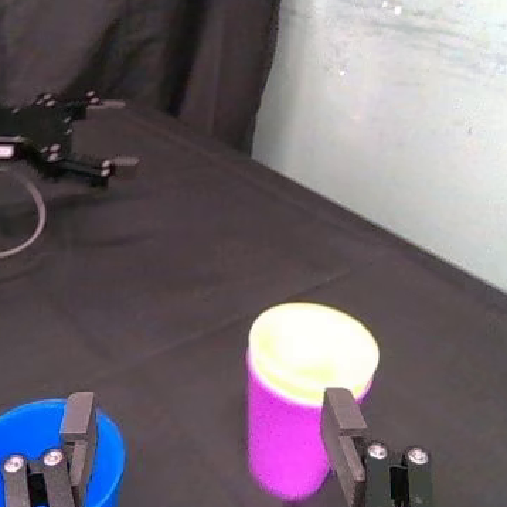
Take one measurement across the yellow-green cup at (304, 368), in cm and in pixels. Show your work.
Real span: about 10.6 cm
Edges: (253, 478), (333, 309)
Apparent span = sqrt((333 - 253)^2 + (478 - 309)^2) = 187 px
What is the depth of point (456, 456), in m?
0.336
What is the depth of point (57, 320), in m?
0.433
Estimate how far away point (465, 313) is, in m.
0.464
